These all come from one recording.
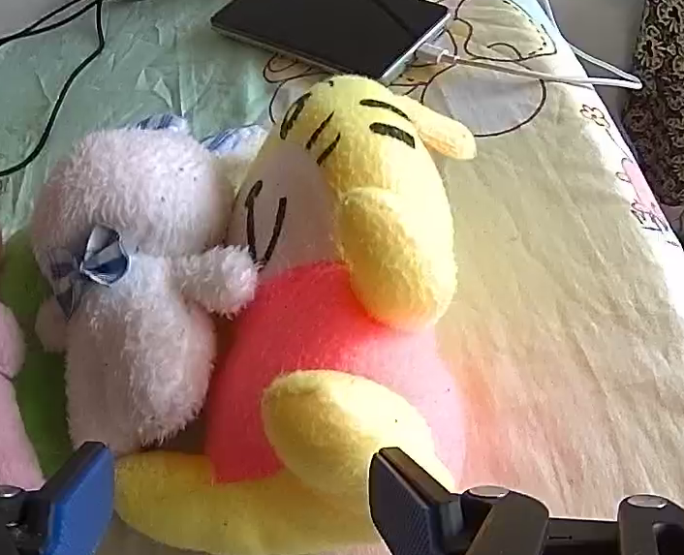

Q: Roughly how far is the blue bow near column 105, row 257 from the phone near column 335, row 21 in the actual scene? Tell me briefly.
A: Estimated: 256 mm.
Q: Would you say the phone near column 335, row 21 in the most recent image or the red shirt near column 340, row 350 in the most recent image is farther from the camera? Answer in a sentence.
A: The phone is farther.
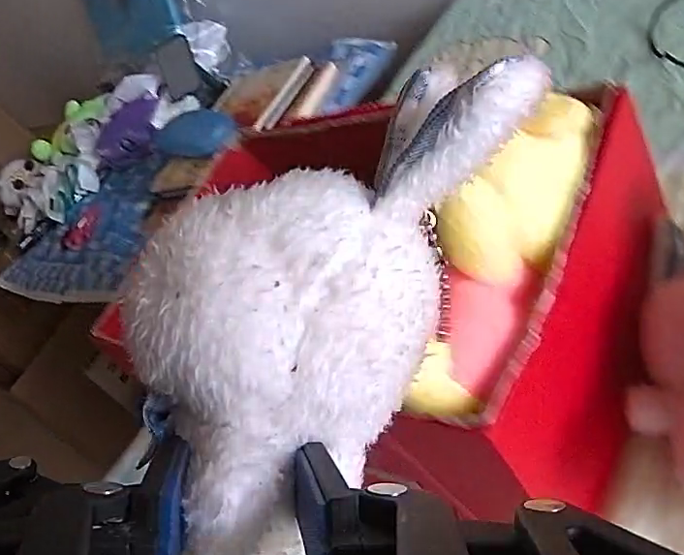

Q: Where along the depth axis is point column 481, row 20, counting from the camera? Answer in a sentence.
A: I'd estimate 715 mm.
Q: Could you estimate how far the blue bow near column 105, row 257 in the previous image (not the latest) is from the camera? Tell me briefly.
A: Estimated at 237 mm.
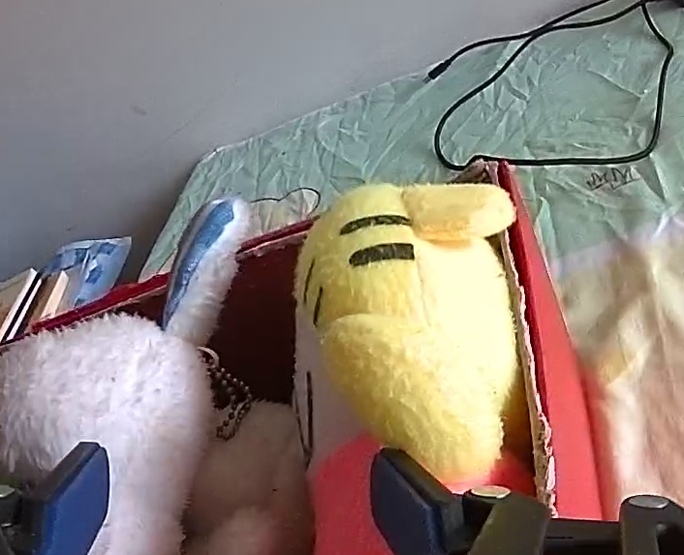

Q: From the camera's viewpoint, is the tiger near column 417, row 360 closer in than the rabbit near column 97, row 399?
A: Yep
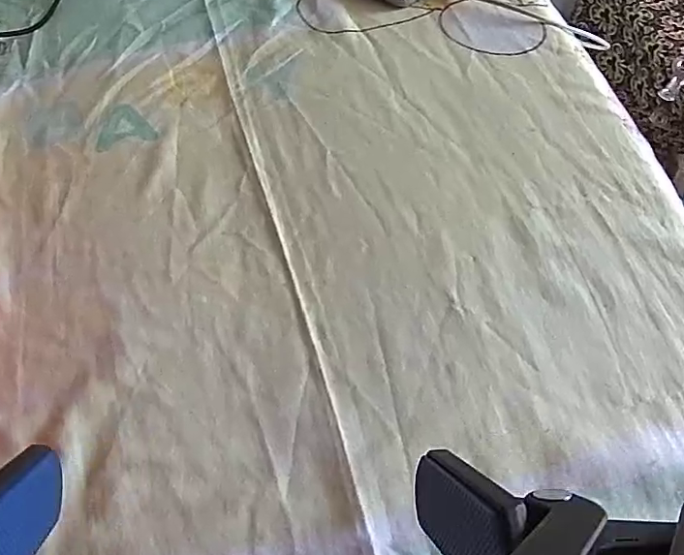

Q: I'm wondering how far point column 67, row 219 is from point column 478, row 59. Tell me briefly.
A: ~249 mm
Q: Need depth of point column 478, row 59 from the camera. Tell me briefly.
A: Roughly 408 mm.
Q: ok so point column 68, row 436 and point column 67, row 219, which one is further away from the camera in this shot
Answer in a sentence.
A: Point column 67, row 219 is deeper.
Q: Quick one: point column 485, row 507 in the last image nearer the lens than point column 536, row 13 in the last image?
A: Yep
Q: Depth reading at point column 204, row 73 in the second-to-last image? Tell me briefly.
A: Looks like 678 mm.
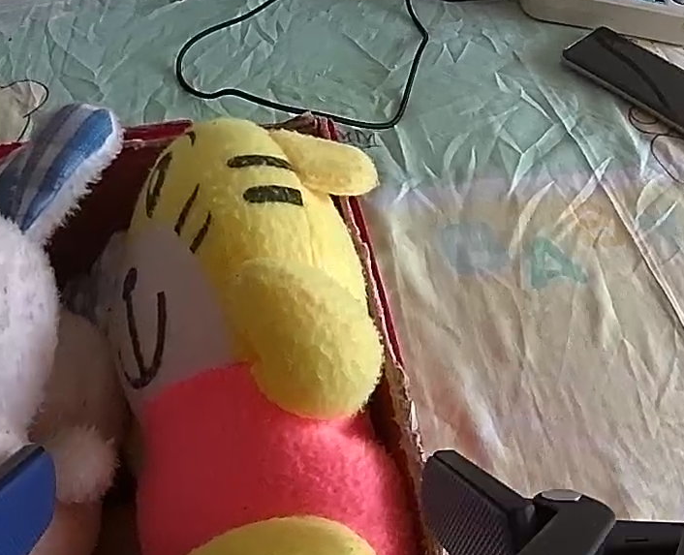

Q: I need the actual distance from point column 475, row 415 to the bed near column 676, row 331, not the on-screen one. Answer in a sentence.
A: They're about 134 mm apart.
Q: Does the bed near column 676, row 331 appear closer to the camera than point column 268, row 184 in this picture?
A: Nope
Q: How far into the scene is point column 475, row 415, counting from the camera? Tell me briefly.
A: Estimated at 337 mm.
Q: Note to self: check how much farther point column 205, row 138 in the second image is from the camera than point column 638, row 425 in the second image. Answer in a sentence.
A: It's 485 mm deeper.
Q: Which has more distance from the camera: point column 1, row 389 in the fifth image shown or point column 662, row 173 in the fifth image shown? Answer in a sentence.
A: Point column 662, row 173 in the fifth image shown sits farther back.
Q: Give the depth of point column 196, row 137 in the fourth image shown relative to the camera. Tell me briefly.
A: Approximately 374 mm.
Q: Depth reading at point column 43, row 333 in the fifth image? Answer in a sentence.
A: I'd say 174 mm.
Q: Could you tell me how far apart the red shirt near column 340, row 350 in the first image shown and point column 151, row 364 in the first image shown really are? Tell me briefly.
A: About 61 mm, straight-line.
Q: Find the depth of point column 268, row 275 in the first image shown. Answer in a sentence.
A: It's 235 mm away.
